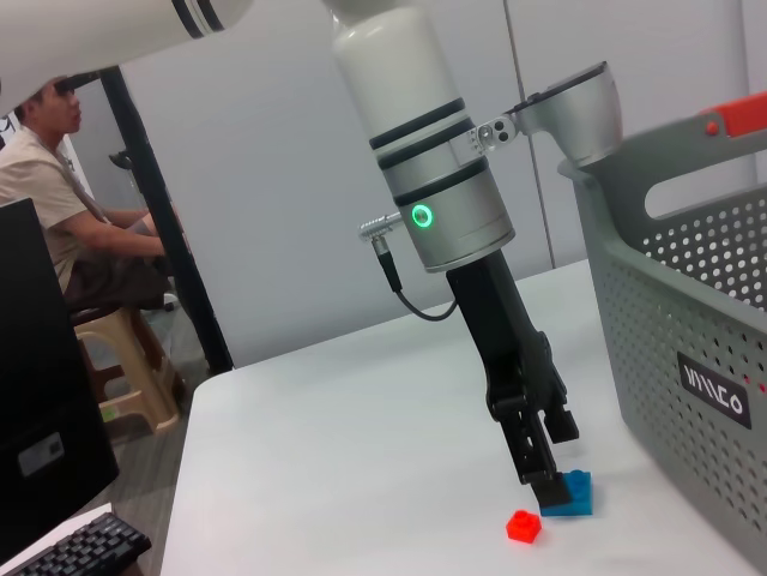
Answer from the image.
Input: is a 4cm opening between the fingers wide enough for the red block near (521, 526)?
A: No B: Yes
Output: B: Yes
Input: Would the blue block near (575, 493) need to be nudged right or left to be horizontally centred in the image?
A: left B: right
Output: A: left
